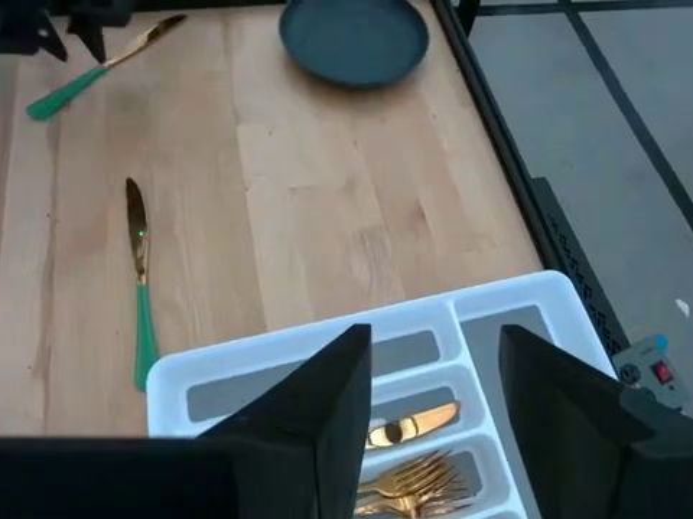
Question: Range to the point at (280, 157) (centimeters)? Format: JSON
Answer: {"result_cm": 54.8}

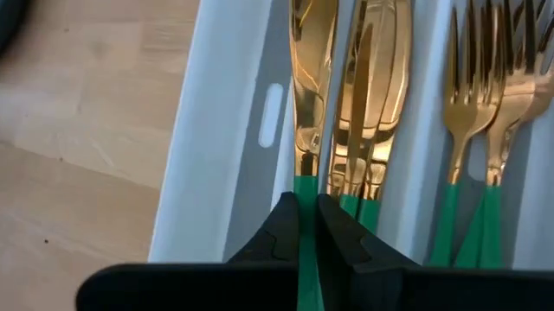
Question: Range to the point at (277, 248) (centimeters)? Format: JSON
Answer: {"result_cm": 6.5}

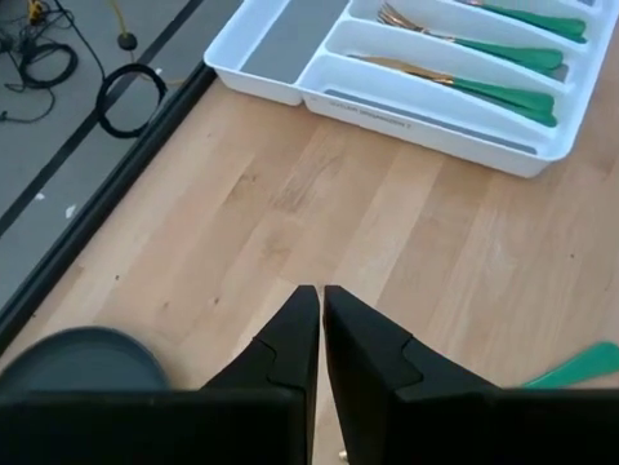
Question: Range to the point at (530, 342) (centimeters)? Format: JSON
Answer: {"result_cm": 34.8}

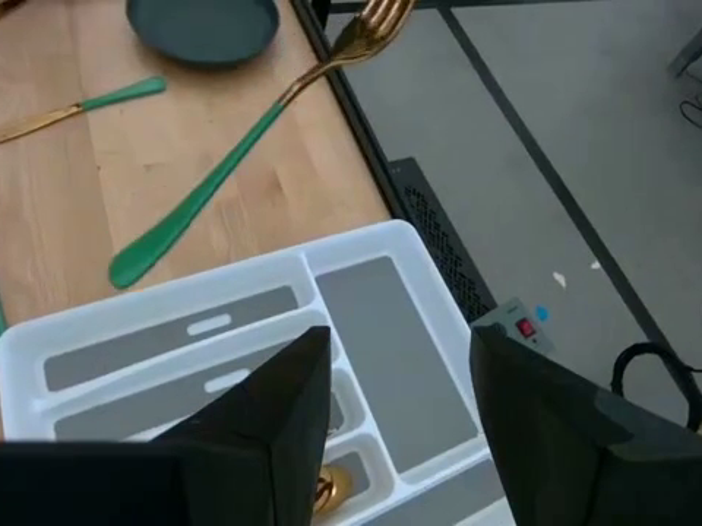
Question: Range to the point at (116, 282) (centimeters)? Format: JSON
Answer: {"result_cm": 46.5}

